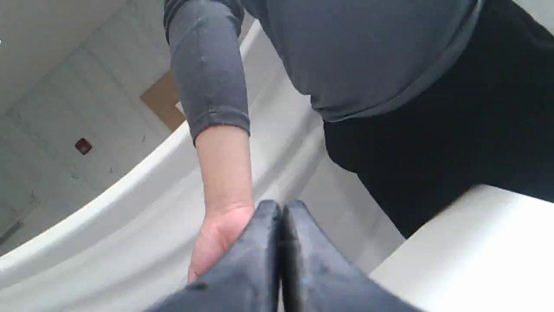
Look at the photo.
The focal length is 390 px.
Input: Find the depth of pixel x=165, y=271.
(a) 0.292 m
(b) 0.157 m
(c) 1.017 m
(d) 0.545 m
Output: c
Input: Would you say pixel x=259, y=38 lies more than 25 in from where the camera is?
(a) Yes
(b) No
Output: a
